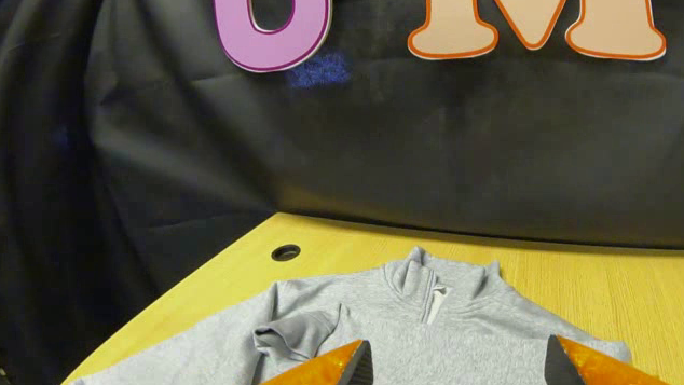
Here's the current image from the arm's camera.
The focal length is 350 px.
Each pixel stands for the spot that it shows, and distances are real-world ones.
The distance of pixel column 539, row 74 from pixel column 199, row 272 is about 69.8cm.
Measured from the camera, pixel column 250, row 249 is 67.6cm away.
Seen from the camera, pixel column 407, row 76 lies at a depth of 47.3cm.
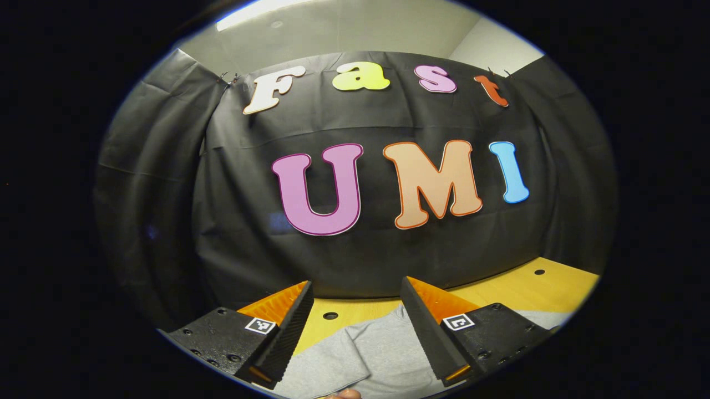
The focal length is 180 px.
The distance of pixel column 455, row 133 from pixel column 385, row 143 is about 28.4cm.
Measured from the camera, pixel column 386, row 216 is 56.5cm away.
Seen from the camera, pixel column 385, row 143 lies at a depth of 56.2cm.
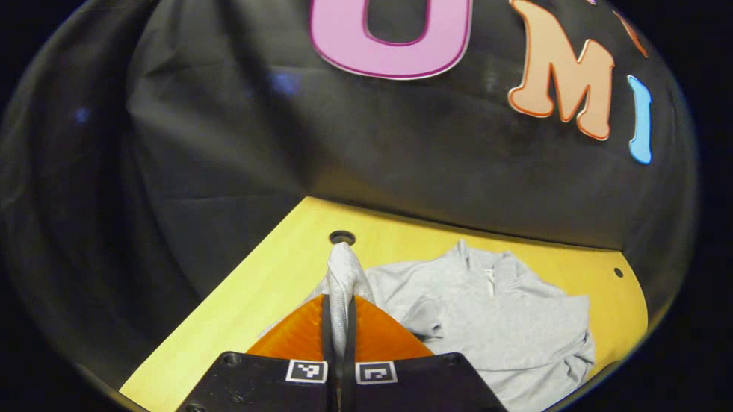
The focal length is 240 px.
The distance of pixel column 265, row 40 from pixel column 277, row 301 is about 53.8cm.
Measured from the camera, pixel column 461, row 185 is 49.2cm away.
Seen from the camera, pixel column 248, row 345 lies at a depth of 23.3cm.
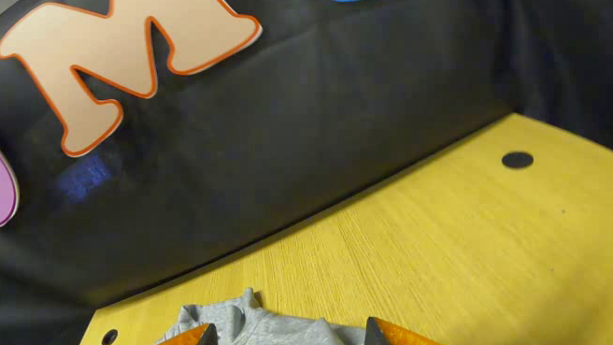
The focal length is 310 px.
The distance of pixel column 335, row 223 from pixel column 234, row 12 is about 39.9cm.
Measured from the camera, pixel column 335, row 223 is 48.3cm away.
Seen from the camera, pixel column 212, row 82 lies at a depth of 38.2cm.
